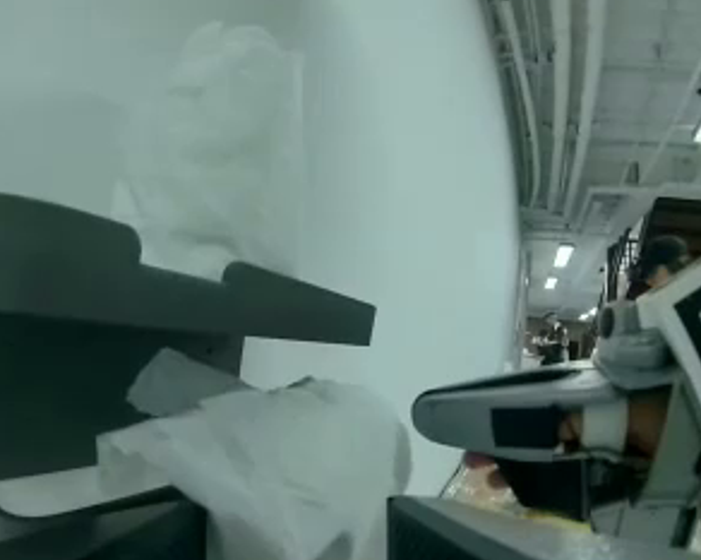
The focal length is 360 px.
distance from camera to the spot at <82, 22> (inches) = 4.6
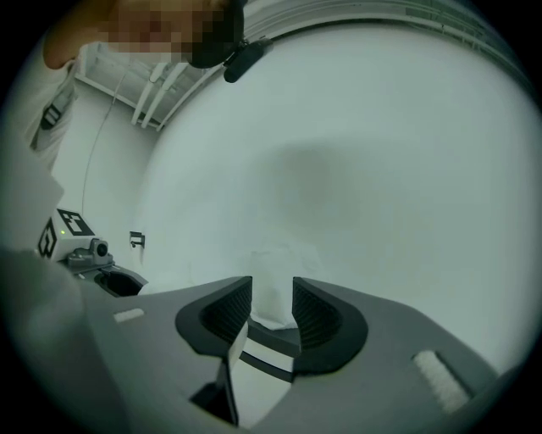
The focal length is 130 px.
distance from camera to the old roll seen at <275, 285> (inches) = 8.1
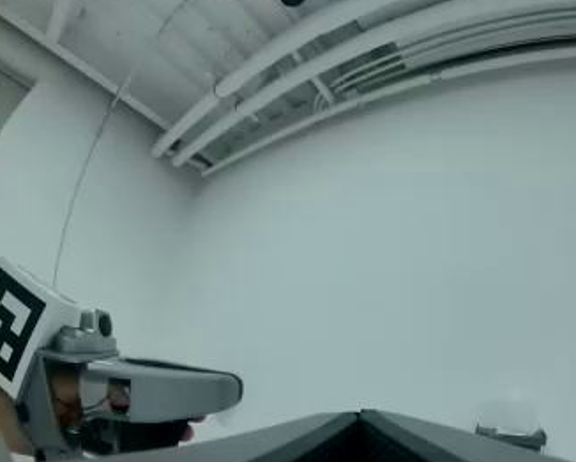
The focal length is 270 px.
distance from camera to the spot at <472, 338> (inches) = 22.1
